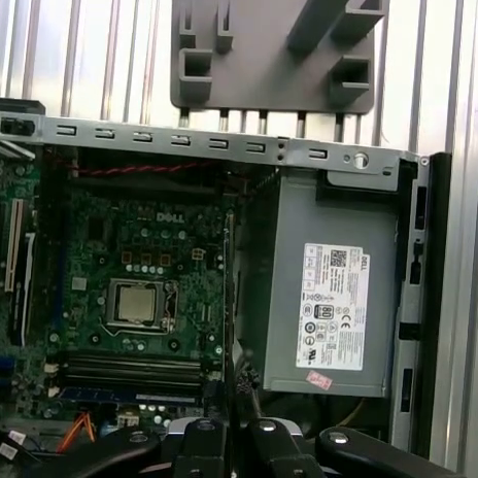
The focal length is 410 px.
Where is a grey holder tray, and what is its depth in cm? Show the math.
Position in the image: (258, 45)
Edge pixels: (172, 48), (373, 48)
Apparent size = 373 - 172 = 201 px
Actual size ≈ 20.4 cm
Distance from the camera = focal length * actual size / apparent size = 410 * 20.4 / 201 = 41.6 cm
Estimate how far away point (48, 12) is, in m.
0.403
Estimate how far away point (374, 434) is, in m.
0.262
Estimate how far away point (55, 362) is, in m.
0.374
